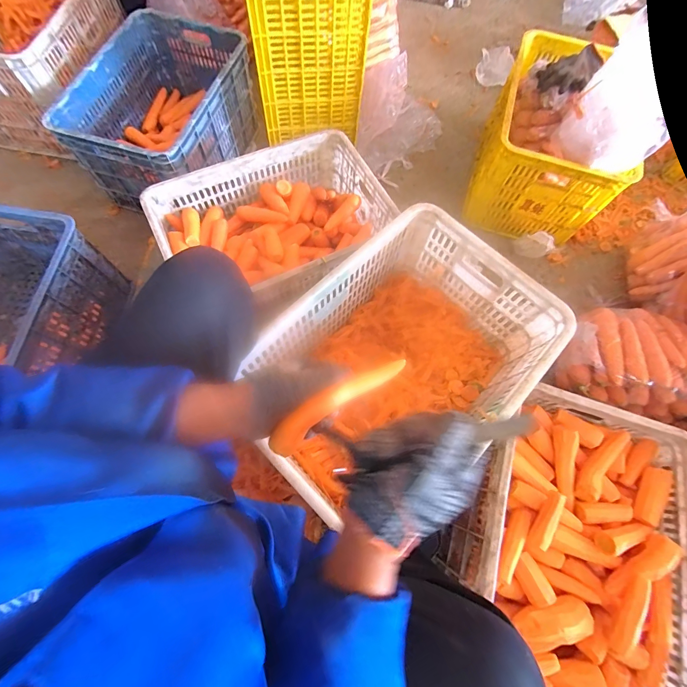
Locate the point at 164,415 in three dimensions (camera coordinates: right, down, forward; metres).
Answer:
(-0.173, 0.070, 0.321)

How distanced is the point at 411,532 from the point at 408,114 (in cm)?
152.1

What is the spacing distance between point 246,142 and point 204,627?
4.540ft

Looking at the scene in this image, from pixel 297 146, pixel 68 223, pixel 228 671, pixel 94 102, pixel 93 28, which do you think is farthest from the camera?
pixel 93 28

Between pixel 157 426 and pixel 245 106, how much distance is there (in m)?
1.23

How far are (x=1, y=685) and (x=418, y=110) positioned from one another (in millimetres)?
1669

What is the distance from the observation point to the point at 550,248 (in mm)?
1025

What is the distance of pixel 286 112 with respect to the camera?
3.415ft

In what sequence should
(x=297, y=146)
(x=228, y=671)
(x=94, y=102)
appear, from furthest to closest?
(x=94, y=102)
(x=297, y=146)
(x=228, y=671)

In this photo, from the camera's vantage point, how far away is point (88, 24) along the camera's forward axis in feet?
3.45

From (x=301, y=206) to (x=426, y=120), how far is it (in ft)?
2.63

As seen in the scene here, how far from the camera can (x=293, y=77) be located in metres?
0.96

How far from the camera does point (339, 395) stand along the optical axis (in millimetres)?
371

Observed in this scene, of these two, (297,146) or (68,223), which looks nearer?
(68,223)

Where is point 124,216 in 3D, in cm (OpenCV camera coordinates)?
(-71.0, -41.1, 107.9)

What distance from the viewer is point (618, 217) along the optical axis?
1247 mm

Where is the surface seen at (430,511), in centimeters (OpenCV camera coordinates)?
(6.9, 13.2, 26.2)

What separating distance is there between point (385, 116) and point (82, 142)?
3.285 feet

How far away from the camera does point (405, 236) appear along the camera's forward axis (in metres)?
0.82

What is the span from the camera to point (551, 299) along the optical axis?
69.4 centimetres

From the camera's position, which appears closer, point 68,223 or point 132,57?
point 68,223

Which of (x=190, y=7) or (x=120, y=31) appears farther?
(x=190, y=7)

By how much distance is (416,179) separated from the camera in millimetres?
1244
